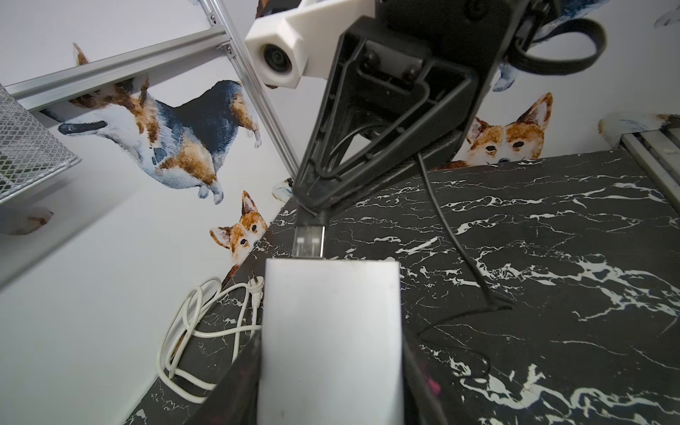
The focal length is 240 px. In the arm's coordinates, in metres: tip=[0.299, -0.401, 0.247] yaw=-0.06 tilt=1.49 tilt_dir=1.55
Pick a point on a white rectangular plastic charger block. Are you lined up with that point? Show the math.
White rectangular plastic charger block: at (331, 378)
Spot straight below the gripper: (333, 341)
Error right in the image ≈ 0.005 m
Error up in the image ≈ -0.021 m
Image right, in the arm's axes = (cos(yaw), sin(yaw)) = (cos(-0.06), sin(-0.06)) = (0.998, -0.060)
Image up, in the arm's axes = (-sin(yaw), cos(yaw)) = (0.060, 0.998)
Move = error right × image right + error up × image up = 0.005 × (0.998, -0.060) + (-0.021) × (0.060, 0.998) = (0.004, -0.021) m
New position = tip + move = (0.299, -0.401) + (0.004, -0.021) = (0.303, -0.422) m
Length of the move = √(0.004² + (-0.021)²) = 0.021 m
Lined up (within 0.02 m)? 0.021 ≥ 0.02, so no
